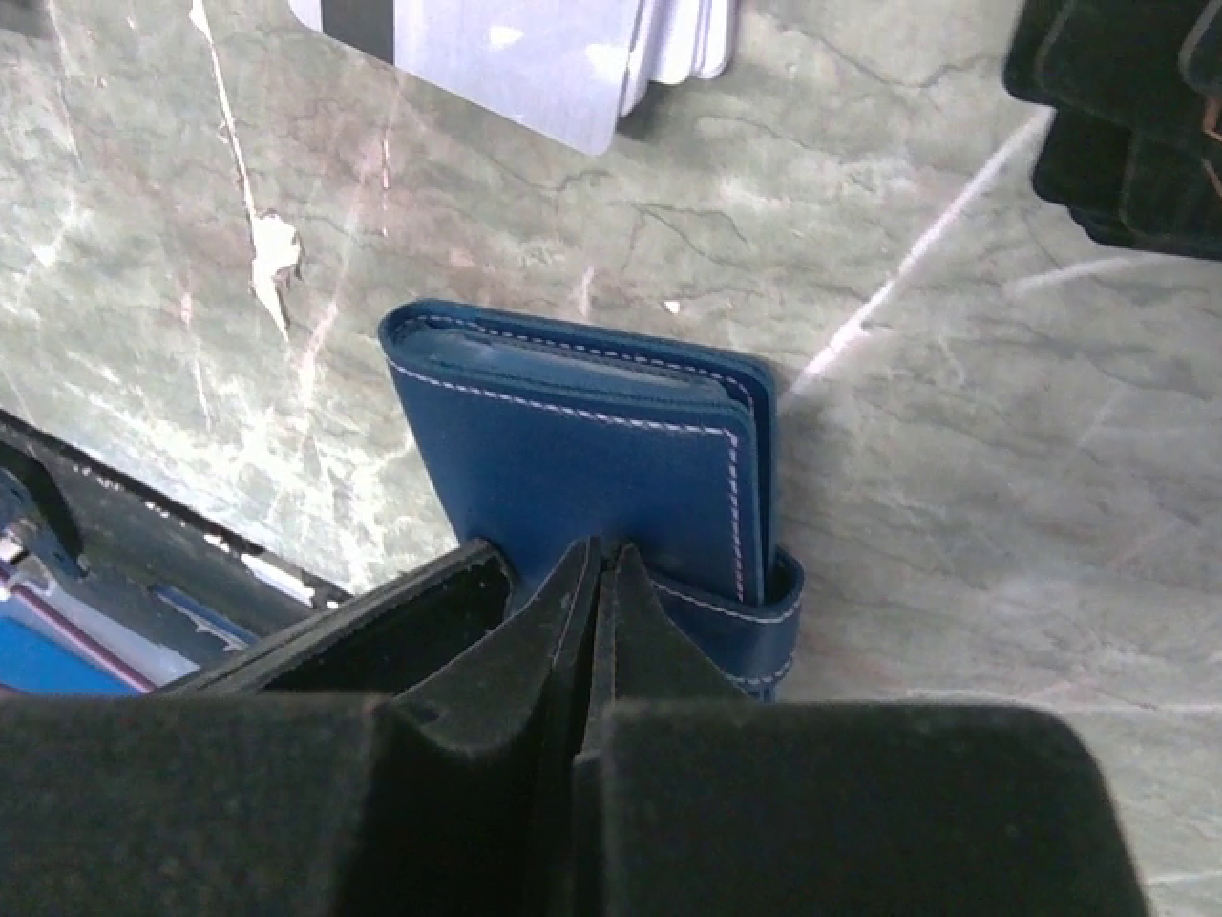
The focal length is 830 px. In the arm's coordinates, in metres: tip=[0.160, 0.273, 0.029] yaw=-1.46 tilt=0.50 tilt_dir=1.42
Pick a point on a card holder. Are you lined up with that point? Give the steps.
Card holder: at (594, 430)
Spot straight below the gripper: (656, 486)
Error right in the image ≈ -0.006 m
Error up in the image ≈ 0.022 m
Image right, in the arm's axes = (cos(yaw), sin(yaw)) = (cos(-1.46), sin(-1.46)) = (0.111, -0.994)
Image up, in the arm's axes = (-sin(yaw), cos(yaw)) = (0.994, 0.111)
Move = error right * image right + error up * image up = -0.006 * (0.111, -0.994) + 0.022 * (0.994, 0.111) = (0.021, 0.008) m
New position = tip + move = (0.160, 0.273) + (0.021, 0.008) = (0.181, 0.281) m
Distance to move = sqrt(0.021^2 + 0.008^2) = 0.022 m
Lined up (within 0.02 m)? 0.022 >= 0.02, so no
